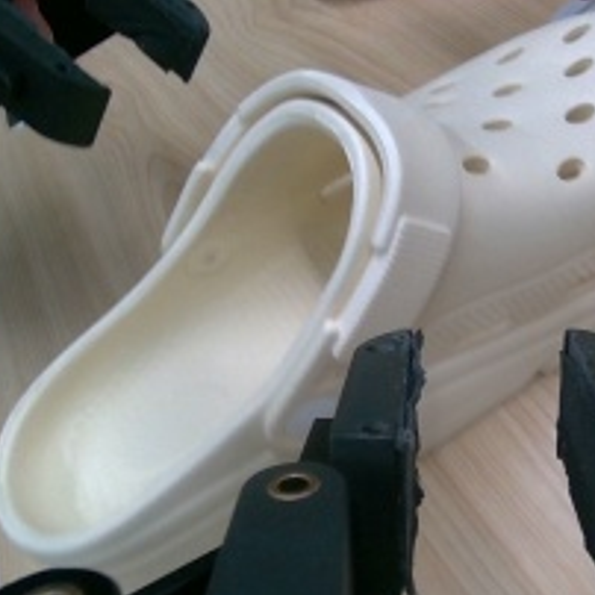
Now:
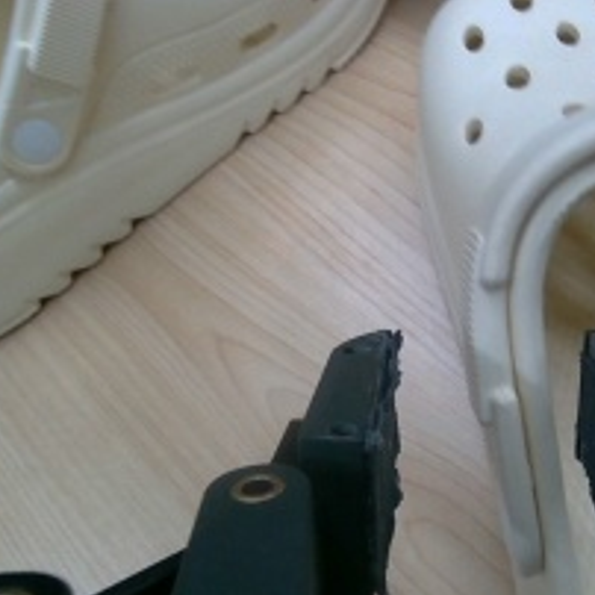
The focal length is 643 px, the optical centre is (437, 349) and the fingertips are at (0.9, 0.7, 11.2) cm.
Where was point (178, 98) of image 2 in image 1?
[479, 348]
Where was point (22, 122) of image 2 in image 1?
[304, 402]
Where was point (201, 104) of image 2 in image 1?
[508, 348]
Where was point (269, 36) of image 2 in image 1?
out of view
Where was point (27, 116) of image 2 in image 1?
[313, 396]
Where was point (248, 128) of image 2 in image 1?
[543, 369]
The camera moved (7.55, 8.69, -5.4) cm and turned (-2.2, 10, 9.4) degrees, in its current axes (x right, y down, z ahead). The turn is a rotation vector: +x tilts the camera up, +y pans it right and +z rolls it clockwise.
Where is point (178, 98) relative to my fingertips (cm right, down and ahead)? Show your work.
In image 1: (479, 348)
Lens distortion: small
Without the rotation = (479, 348) rotated by (2.2, -10, -9.4) degrees = (364, 326)
Parallax in y = 326 - 98 = 228 px
Pixels from centre = 326 - 349 = -23 px
Depth = (focal length * move down - pixels from centre * move ahead) / parallax = (643 * 8.69 - (-23) * (-5.4)) / 228 = (5587.67 - 124.2) / 228 = 5463.47 / 228 = 24.0 cm
Right of the camera: about -9.8 cm
Down from the camera: about -9.5 cm
Offset = (right, down, depth) - fingertips = (-9.8, -9.5, 24.0) - (0.9, 0.7, 11.2) = (-10.7, -10.2, 12.8) cm
Between the fingers? no
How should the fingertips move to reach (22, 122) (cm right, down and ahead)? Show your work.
In image 1: (304, 402)
Lens distortion: small
Without the rotation = (304, 402) rotated by (2.2, -10, -9.4) degrees = (192, 411)
Parallax in y = 411 - 122 = 289 px
Pixels from centre = 411 - 349 = 62 px
Depth = (focal length * move down - pixels from centre * move ahead) / parallax = (643 * 8.69 - 62 * (-5.4)) / 289 = (5587.67 - (-334.8)) / 289 = 5922.47 / 289 = 20.5 cm
Right of the camera: about -13.4 cm
Down from the camera: about -7.3 cm
Offset = (right, down, depth) - fingertips = (-13.4, -7.3, 20.5) - (0.9, 0.7, 11.2) = (-14.3, -8.0, 9.3) cm
Between the fingers? no
